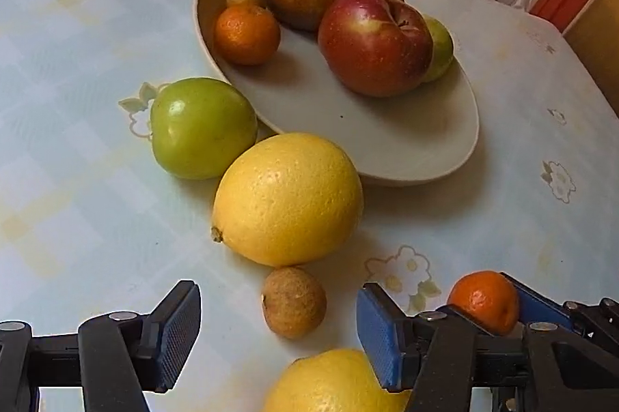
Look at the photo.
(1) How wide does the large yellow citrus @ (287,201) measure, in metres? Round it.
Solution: 0.06 metres.
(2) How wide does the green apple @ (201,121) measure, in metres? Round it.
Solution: 0.05 metres.
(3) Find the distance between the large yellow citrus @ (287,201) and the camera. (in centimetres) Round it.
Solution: 19 centimetres.
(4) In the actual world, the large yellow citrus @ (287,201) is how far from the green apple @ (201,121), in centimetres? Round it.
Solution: 5 centimetres.
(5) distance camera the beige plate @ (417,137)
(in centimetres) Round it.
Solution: 31 centimetres.
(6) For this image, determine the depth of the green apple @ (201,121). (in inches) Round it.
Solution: 8 inches.
